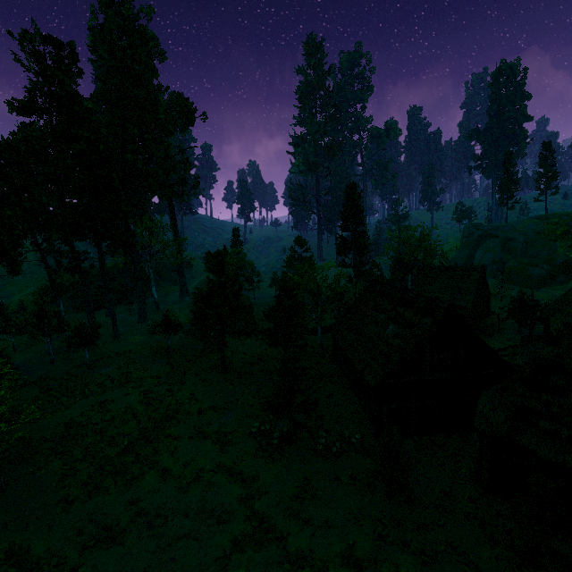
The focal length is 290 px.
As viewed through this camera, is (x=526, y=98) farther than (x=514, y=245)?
Yes

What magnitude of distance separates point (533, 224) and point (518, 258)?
385 inches

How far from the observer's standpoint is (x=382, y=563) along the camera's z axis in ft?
35.8

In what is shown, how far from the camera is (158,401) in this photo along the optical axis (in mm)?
21781

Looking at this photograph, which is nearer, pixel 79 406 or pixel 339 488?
pixel 339 488

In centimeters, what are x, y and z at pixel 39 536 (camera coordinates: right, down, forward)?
(-1068, 1087, 1241)

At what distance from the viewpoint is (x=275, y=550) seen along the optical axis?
37.8 feet

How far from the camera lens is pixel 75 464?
53.2 ft

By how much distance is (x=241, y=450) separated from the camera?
17266mm

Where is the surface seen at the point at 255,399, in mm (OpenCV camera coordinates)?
(-2427, 8901, 22516)

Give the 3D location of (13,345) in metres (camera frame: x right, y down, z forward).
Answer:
(-34.67, 7.57, 36.44)

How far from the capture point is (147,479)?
15.3 metres

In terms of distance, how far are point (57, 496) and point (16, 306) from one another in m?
53.1

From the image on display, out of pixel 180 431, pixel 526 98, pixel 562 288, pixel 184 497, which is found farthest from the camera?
pixel 526 98

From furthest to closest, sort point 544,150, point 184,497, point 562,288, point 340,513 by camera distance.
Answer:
1. point 544,150
2. point 562,288
3. point 184,497
4. point 340,513

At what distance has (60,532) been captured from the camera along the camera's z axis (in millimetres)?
12586

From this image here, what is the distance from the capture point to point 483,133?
79438 millimetres

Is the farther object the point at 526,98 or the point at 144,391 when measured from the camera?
the point at 526,98

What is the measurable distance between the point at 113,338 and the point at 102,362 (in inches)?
269

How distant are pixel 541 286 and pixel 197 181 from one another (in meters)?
64.2

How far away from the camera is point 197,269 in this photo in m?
75.9

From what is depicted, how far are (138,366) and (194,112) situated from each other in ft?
140

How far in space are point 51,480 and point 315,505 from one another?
13695mm
